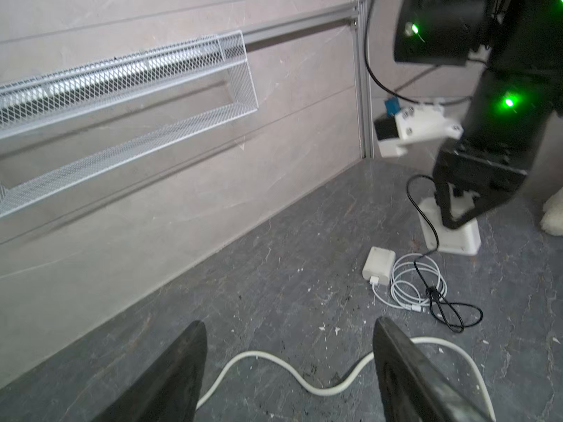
**Which of the spot at column 163, row 296 and the spot at column 494, row 154 is at the front, depth-wise?**
spot at column 494, row 154

**How far does the spot at column 517, row 72 lie from the point of view of this shot? I need it in cm. Digits only.**
16.3

**How much farther from the viewer is the spot at column 218, row 249 than the spot at column 100, row 121? I need it in cm. Digits only.**
18.7

**Find the depth of the spot at column 320, row 191. I need it in cm. Digits only.**
72.6

**How far is the spot at column 218, row 249 located from the spot at column 494, row 154? I need it in cm. Digits only.**
57.7

